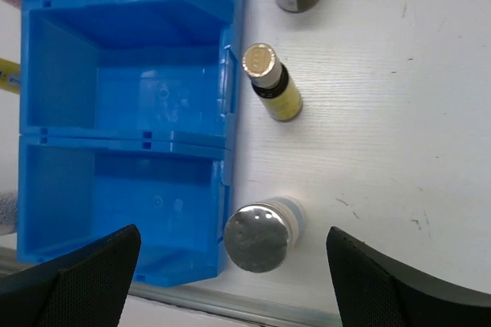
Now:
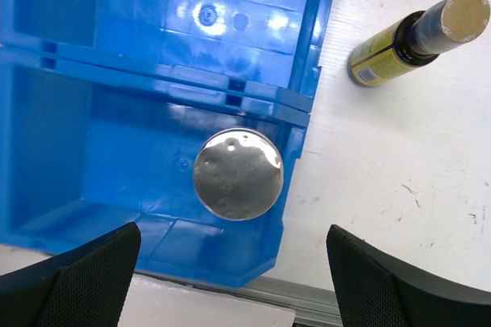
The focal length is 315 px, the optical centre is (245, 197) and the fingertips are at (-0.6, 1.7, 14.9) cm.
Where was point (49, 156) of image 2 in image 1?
[59, 203]
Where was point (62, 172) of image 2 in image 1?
[72, 214]
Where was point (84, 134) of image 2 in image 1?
[92, 187]
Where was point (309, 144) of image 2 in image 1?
[249, 174]
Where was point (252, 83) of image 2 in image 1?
[156, 132]
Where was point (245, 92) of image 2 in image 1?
[152, 138]
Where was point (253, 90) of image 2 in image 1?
[158, 136]
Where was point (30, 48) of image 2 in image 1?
[35, 133]
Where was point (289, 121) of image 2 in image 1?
[204, 156]
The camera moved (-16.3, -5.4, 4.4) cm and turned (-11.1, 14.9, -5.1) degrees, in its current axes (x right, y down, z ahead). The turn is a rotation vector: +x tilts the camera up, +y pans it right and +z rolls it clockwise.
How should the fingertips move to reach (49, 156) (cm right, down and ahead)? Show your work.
Same point in image 1: (59, 203)
Lens distortion: small
Corrected for the turn = (59, 203) rotated by (11.1, -14.9, 5.1) degrees = (-79, 110)
Disparity in x = -79 - 49 = -128 px
Pixels from centre = -79 - 245 = -324 px
Depth = (focal length * move right - pixels from centre * move ahead) / disparity = (315 * (-16.3) - (-324) * 4.4) / (-128) = (-5134.5 - (-1425.6)) / (-128) = -3708.9 / (-128) = 29.0 cm
Right of the camera ~ -18.3 cm
Down from the camera ~ -3.8 cm
Offset = (right, down, depth) - fingertips = (-18.3, -3.8, 29.0) - (-0.6, 1.7, 14.9) = (-17.7, -5.5, 14.1) cm
Is that point where the fingertips would close? no
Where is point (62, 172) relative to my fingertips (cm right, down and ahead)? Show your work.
Same point in image 1: (72, 214)
Lens distortion: small
Corrected for the turn = (72, 214) rotated by (11.1, -14.9, 5.1) degrees = (-58, 126)
Disparity in x = -58 - 62 = -120 px
Pixels from centre = -58 - 245 = -303 px
Depth = (focal length * move right - pixels from centre * move ahead) / disparity = (315 * (-16.3) - (-303) * 4.4) / (-120) = (-5134.5 - (-1333.2)) / (-120) = -3801.3 / (-120) = 31.7 cm
Right of the camera ~ -18.6 cm
Down from the camera ~ -2.5 cm
Offset = (right, down, depth) - fingertips = (-18.6, -2.5, 31.7) - (-0.6, 1.7, 14.9) = (-18.0, -4.2, 16.8) cm
Is that point where the fingertips would close? no
